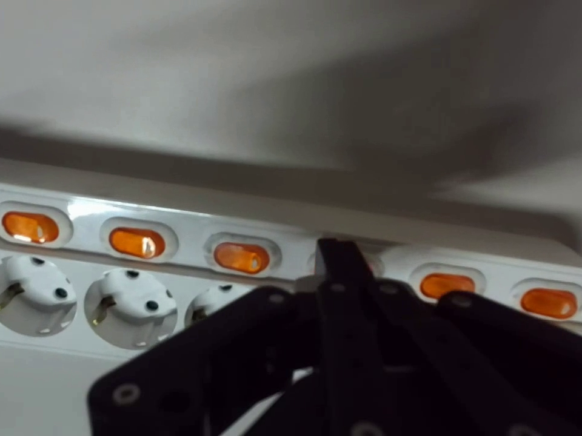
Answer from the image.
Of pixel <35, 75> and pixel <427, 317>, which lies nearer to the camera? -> pixel <427, 317>
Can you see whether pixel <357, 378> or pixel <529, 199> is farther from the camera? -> pixel <529, 199>
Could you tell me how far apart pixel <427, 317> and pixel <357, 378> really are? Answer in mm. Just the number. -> 32
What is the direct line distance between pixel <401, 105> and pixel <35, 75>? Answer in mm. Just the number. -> 154
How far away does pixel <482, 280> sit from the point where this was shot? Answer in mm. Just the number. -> 184
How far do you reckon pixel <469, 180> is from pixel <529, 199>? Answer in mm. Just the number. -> 30
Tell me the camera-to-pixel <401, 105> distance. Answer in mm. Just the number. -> 191
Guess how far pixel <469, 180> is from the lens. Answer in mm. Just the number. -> 205
